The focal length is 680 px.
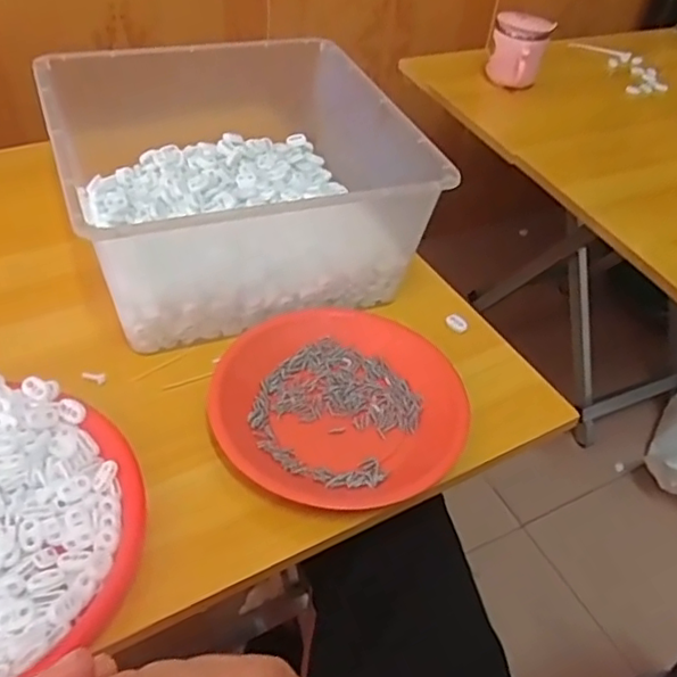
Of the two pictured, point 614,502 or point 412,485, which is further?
point 614,502

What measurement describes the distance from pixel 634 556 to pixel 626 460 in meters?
0.161

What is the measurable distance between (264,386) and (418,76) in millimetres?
651

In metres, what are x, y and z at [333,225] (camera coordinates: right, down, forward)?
(-0.004, -0.097, 0.590)

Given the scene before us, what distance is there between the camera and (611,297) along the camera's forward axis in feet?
3.942

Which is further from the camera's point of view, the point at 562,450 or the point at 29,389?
the point at 562,450

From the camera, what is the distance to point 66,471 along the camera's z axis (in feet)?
1.514

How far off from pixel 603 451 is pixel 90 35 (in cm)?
99.0

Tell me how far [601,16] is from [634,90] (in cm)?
35.4

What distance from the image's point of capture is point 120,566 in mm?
421

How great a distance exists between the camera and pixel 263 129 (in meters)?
0.759

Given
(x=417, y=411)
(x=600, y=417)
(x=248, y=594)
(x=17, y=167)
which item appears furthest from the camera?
(x=600, y=417)

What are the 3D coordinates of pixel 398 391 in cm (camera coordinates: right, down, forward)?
(4.9, 4.4, 55.9)

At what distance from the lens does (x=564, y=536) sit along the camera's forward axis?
3.414ft

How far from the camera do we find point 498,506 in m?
1.060

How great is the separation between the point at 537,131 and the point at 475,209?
0.161 m

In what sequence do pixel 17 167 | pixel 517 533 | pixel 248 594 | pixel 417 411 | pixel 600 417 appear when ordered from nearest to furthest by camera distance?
pixel 417 411, pixel 17 167, pixel 248 594, pixel 517 533, pixel 600 417

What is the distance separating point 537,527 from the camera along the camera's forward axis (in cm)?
104.8

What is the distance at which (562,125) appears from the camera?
1101 mm

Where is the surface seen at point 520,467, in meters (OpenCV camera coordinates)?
(0.292, 0.206, 1.094)

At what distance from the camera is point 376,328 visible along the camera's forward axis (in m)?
0.586

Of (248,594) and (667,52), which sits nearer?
(248,594)

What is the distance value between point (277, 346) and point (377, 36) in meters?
0.708
